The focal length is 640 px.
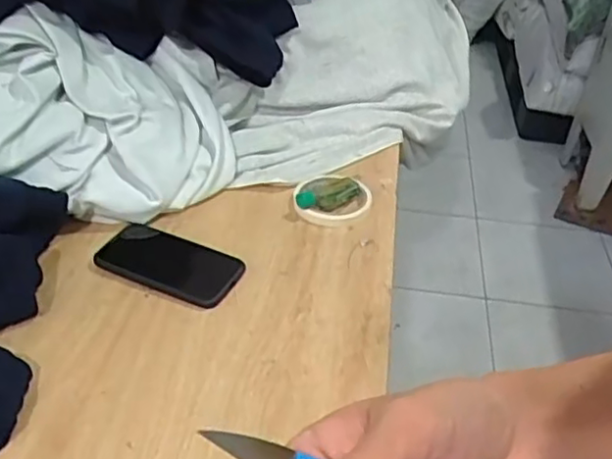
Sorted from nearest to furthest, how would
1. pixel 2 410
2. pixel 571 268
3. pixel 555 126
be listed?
pixel 2 410, pixel 571 268, pixel 555 126

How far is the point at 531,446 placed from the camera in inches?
11.74

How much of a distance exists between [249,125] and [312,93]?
0.124 metres

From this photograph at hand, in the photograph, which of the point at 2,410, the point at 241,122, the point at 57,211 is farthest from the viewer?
the point at 241,122

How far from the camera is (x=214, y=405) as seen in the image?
55.4 centimetres

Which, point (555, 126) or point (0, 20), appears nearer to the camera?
point (0, 20)

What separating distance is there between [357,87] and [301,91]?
0.085 m

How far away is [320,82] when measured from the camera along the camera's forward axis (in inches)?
38.26

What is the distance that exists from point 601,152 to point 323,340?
1721 mm

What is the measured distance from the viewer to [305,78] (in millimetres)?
970

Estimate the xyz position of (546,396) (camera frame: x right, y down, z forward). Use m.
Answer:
(0.119, 0.083, 0.319)

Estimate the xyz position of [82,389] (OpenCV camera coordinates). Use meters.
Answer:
(-0.197, 0.141, 0.569)

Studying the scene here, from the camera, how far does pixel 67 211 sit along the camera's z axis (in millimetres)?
736

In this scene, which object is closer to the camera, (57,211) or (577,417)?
(577,417)

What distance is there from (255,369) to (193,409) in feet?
0.225

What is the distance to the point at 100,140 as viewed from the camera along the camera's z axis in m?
0.762

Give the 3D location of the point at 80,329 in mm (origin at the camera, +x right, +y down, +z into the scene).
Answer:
(-222, 98, 637)

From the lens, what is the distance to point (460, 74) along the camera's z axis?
1.168m

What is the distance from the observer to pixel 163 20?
2.814 feet

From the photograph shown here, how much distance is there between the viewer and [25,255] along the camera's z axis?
66.4 cm

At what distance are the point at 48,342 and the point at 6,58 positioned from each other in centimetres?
35.9

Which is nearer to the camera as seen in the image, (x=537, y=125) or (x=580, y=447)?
(x=580, y=447)

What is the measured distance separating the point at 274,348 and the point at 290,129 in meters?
0.396
